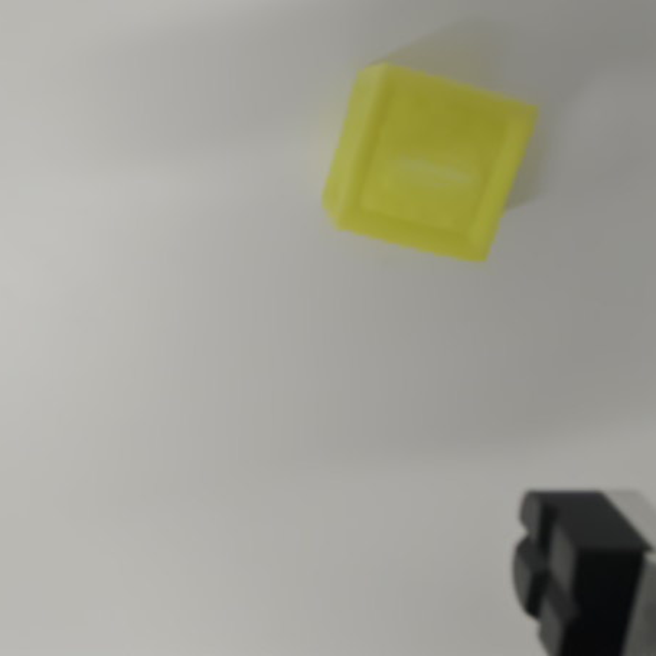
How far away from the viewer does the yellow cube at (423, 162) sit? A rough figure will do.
10 inches.
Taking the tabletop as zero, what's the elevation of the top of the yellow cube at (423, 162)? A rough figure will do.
2 inches.
